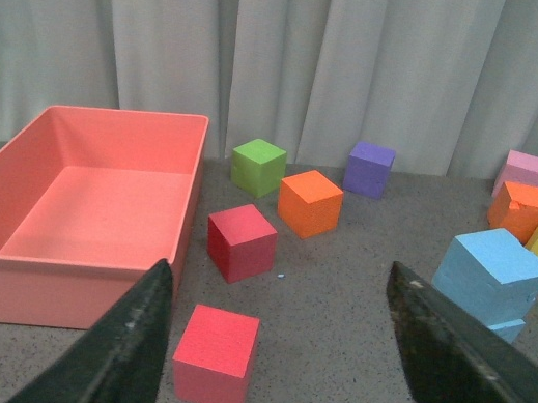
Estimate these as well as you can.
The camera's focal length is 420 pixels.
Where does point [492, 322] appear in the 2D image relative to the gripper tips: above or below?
Point [492, 322] appears below the gripper tips in the 2D image.
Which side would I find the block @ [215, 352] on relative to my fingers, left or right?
For the block @ [215, 352], it's left.
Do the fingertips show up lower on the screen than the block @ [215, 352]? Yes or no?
No.
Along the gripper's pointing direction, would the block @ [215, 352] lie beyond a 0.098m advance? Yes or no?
Yes
